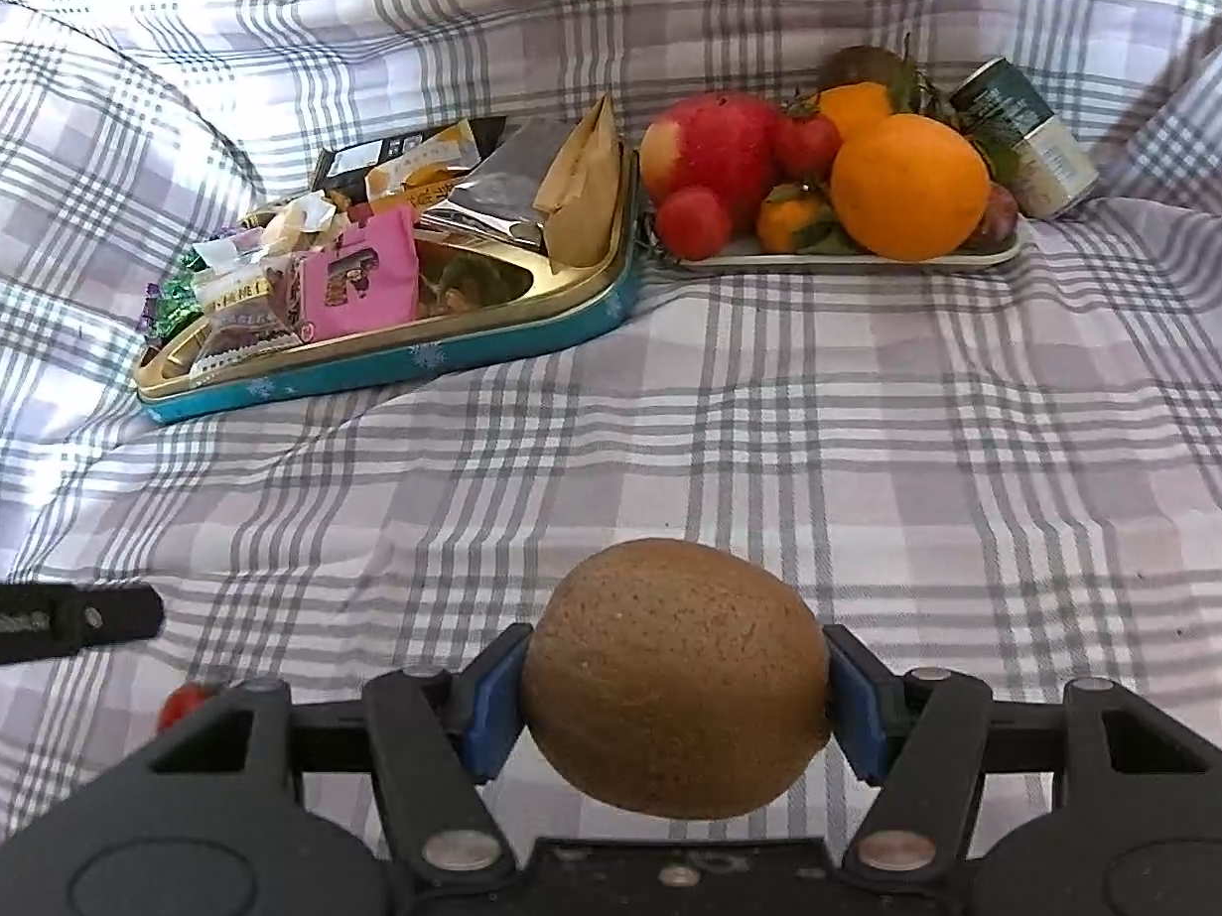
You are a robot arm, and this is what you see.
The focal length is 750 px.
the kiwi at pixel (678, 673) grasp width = 5 cm
